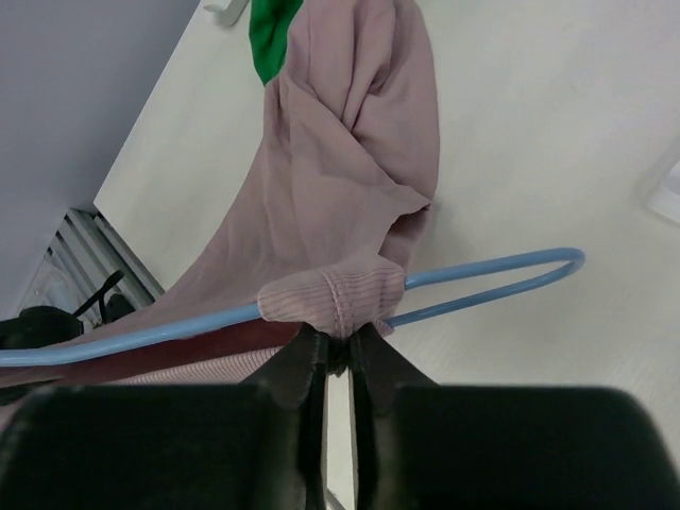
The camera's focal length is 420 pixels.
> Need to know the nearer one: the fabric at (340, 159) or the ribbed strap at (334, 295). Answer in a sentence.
Between the ribbed strap at (334, 295) and the fabric at (340, 159), the nearer to the camera turns out to be the ribbed strap.
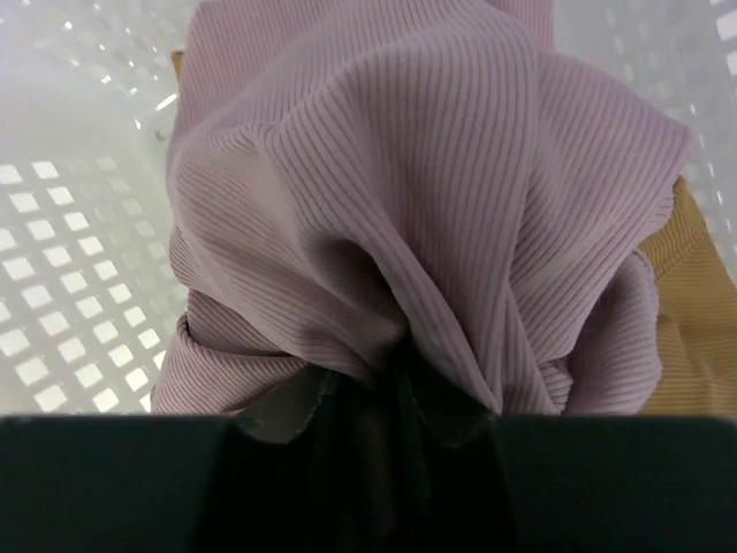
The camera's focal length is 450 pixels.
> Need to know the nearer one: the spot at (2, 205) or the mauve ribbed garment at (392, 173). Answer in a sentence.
Between the mauve ribbed garment at (392, 173) and the spot at (2, 205), the nearer to the camera turns out to be the mauve ribbed garment at (392, 173).
